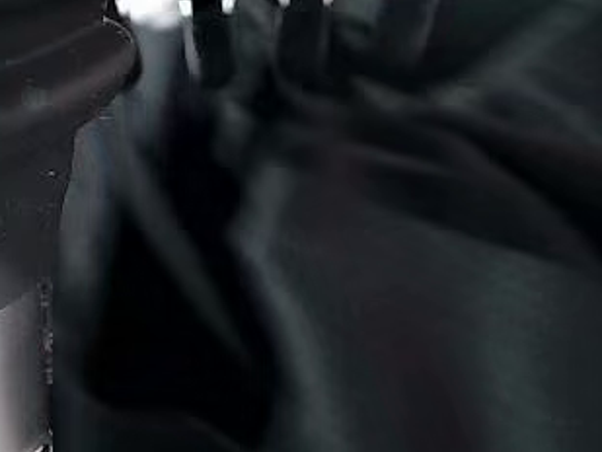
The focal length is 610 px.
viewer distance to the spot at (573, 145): 184mm
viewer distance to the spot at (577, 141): 185mm
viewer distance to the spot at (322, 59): 163mm
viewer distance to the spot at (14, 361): 72mm
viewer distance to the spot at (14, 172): 61mm
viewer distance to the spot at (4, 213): 62mm
